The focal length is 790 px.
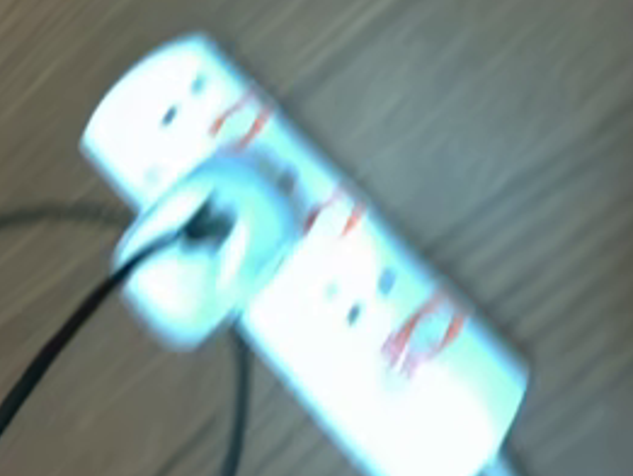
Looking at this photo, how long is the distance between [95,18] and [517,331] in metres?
0.227

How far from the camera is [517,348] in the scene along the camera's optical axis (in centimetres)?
30.7

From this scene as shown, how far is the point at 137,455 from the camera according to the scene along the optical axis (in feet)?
1.162

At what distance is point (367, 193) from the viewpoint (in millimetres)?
319

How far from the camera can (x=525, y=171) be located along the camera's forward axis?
0.303 metres

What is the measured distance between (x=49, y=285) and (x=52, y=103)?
0.276 feet

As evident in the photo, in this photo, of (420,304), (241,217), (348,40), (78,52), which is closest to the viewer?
(241,217)

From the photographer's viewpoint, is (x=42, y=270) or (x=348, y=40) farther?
(x=42, y=270)

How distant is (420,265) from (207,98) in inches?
4.25

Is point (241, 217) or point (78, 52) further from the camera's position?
point (78, 52)

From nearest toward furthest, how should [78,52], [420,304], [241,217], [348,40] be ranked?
1. [241,217]
2. [420,304]
3. [348,40]
4. [78,52]

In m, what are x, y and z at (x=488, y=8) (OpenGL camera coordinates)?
(0.067, 0.090, -0.303)

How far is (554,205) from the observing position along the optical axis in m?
0.300

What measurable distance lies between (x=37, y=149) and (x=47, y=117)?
0.015 meters

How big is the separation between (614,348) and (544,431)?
0.133 ft

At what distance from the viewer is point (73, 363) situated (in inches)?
14.20

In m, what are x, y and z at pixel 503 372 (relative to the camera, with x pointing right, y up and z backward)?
(0.066, -0.047, -0.289)

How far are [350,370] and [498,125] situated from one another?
109mm

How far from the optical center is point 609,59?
11.50 inches

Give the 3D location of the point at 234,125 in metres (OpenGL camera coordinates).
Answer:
(-0.033, 0.045, -0.312)

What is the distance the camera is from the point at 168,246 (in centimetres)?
27.9

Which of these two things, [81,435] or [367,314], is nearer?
[367,314]

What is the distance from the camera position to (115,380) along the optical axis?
35.5 centimetres
